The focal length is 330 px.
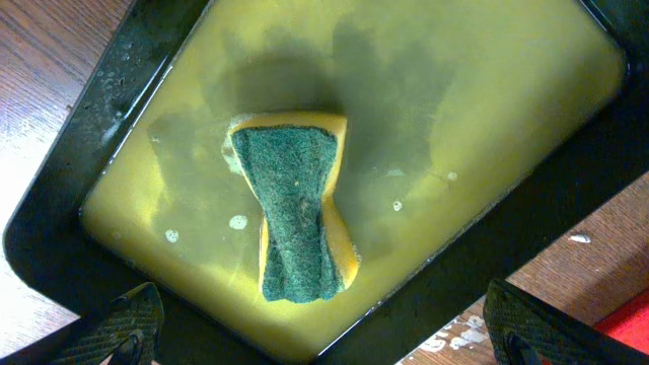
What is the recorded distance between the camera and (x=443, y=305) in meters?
0.163

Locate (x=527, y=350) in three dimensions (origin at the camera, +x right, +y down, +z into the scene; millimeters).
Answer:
(48, 39, 77)

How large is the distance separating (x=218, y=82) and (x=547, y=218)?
166mm

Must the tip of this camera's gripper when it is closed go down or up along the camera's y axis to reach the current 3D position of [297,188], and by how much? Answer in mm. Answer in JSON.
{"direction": "up", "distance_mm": 32}

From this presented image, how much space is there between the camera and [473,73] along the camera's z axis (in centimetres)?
15.5

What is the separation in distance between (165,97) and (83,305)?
113 mm

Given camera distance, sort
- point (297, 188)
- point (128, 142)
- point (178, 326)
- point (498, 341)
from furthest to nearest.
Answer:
point (178, 326) → point (128, 142) → point (297, 188) → point (498, 341)

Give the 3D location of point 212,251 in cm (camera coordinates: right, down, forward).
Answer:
(-6.6, 4.0, 19.4)

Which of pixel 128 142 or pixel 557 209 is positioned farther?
pixel 128 142

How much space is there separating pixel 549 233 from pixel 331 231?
0.096 metres

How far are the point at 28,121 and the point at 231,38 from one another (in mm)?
121

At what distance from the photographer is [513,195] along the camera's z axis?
17.0 centimetres

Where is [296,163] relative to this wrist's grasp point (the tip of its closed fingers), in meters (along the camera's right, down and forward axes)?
(-0.011, -0.042, 0.045)

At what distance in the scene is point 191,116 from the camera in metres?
0.167

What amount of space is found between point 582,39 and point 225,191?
0.188 metres

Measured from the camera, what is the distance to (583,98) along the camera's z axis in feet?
0.513

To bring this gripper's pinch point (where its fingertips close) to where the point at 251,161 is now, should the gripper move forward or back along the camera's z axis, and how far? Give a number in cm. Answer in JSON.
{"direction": "forward", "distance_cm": 4.6}

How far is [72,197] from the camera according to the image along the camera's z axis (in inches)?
6.75

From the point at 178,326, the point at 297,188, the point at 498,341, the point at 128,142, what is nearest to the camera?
the point at 498,341

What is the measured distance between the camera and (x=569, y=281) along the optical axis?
19.6 centimetres

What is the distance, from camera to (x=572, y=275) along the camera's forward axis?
0.194 metres

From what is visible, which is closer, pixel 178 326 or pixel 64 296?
pixel 64 296

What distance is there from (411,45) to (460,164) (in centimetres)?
6.5

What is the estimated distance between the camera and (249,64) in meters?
0.157

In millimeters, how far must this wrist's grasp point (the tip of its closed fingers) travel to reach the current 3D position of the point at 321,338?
134

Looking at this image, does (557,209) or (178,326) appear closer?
(557,209)

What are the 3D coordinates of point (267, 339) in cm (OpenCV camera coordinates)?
(-3.8, 10.2, 21.4)
